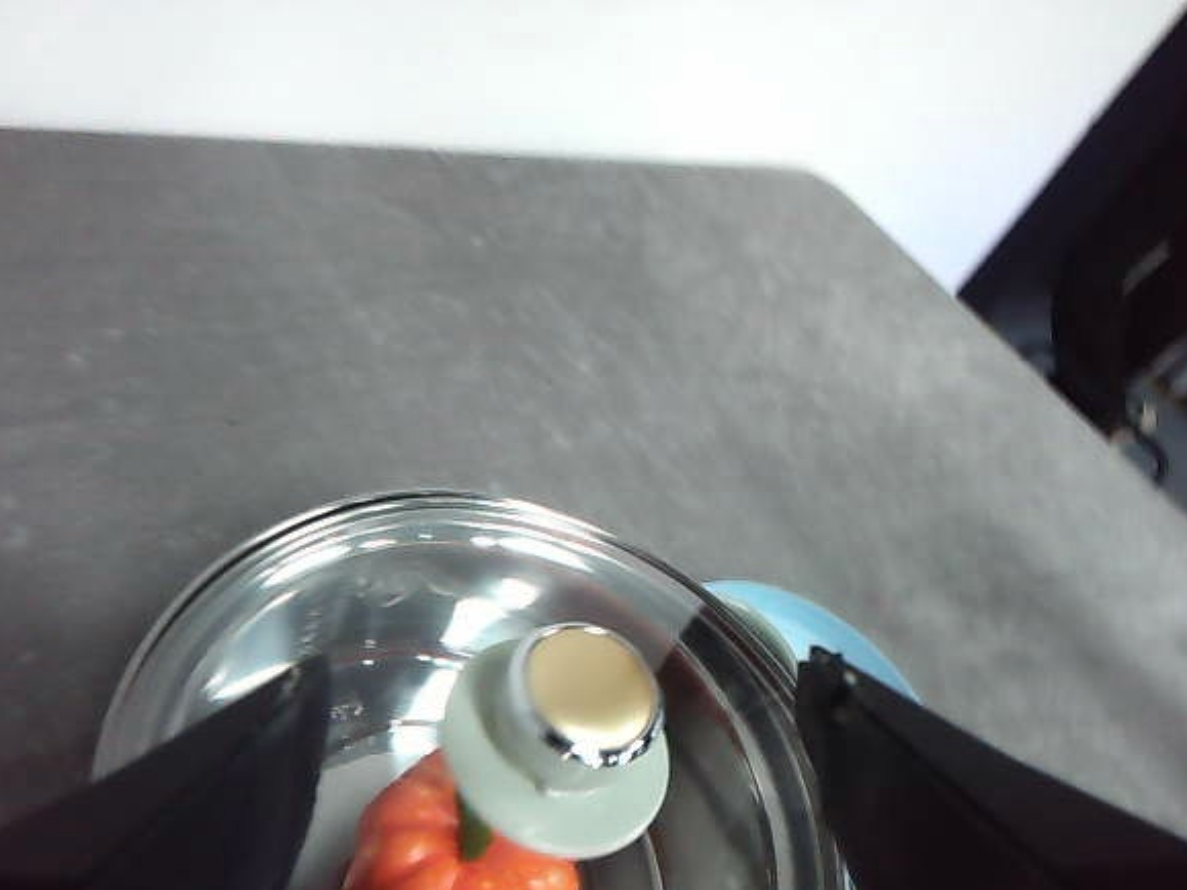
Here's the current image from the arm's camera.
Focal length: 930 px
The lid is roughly 6.0 cm across.
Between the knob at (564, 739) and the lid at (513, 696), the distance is 1.8 cm.
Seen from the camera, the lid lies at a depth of 24.7 cm.
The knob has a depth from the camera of 24.1 cm.
